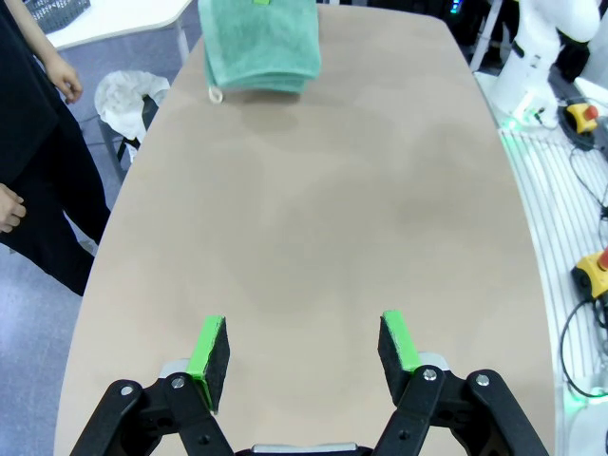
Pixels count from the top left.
camera-to-surface at (254, 230) distance: 423 millimetres
camera-to-surface at (275, 88) distance: 515 millimetres
camera-to-surface at (247, 39) distance: 457 millimetres
camera-to-surface at (311, 228) distance: 425 millimetres
camera-to-surface at (82, 22) distance: 829 millimetres
